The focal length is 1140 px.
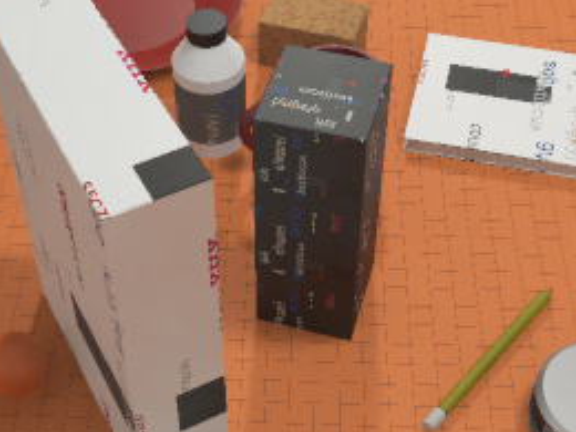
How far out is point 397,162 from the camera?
89.2cm

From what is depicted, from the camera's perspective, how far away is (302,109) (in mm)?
653

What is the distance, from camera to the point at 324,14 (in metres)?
0.940

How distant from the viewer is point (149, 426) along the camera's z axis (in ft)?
2.063

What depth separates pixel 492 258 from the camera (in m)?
0.828

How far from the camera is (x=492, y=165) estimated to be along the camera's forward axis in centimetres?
89.1

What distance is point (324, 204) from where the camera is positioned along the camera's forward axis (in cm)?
68.4

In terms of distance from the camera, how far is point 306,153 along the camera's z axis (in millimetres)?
656
